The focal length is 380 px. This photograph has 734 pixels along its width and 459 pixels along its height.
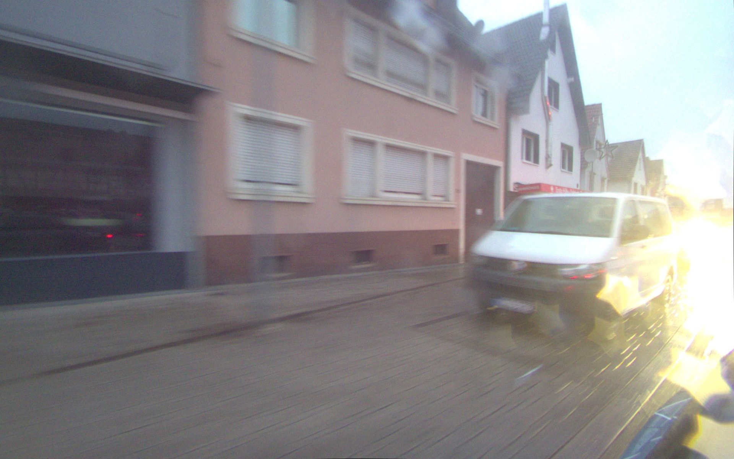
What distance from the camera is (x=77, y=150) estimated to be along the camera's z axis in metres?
9.64

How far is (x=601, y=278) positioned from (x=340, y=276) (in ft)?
17.9

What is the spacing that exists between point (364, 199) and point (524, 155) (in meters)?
9.88

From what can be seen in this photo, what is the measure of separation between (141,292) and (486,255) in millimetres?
5473

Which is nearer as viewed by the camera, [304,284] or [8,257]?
[8,257]

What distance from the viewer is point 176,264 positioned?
6.61 m

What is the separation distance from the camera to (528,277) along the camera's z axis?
4.78 meters

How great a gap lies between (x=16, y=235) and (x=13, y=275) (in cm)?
56

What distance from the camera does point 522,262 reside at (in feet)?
16.3

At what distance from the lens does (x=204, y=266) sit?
698cm

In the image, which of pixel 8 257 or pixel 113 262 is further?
pixel 113 262

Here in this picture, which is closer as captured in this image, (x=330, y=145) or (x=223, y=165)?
(x=223, y=165)

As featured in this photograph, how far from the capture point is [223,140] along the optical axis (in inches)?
284

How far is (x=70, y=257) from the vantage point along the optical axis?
563 centimetres

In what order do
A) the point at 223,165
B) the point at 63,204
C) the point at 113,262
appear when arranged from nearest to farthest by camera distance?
the point at 63,204
the point at 113,262
the point at 223,165

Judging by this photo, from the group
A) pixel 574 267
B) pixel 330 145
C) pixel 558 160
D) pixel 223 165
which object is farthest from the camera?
pixel 558 160

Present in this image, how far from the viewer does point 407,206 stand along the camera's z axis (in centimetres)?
1087

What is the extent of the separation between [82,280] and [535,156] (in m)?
16.8

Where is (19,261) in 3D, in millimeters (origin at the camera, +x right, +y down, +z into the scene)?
(-4722, 483, 5225)

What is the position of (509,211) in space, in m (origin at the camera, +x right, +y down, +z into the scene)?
(2.42, -0.21, 6.22)

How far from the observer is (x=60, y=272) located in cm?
552

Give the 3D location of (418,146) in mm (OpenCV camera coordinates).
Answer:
(1663, -2225, 11190)

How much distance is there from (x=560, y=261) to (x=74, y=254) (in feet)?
22.3
